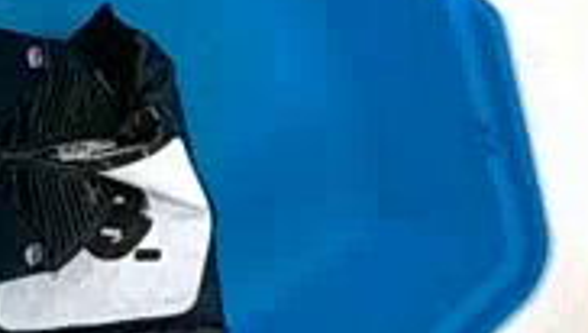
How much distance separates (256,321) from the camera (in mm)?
295

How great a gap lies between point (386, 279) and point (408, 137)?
6.1 cm

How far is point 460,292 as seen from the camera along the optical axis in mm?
278

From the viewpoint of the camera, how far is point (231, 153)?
0.278 metres

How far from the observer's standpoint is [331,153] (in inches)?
11.98

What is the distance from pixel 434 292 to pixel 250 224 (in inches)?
3.15

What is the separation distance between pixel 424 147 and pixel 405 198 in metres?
0.036

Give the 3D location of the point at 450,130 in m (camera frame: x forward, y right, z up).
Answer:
(0.266, 0.060, 0.014)

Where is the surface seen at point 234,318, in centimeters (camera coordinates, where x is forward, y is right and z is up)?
(29.4, -2.4, -6.3)

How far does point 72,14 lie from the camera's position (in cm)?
23.4

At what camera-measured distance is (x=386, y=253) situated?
1.009ft

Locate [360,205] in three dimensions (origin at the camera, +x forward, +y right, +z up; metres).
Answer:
(0.320, 0.031, -0.018)

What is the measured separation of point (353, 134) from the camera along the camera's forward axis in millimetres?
305

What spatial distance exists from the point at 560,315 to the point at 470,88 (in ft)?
0.794

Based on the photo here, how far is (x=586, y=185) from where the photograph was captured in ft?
1.358

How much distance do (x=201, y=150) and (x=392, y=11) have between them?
89 mm

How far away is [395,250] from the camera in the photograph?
307 millimetres
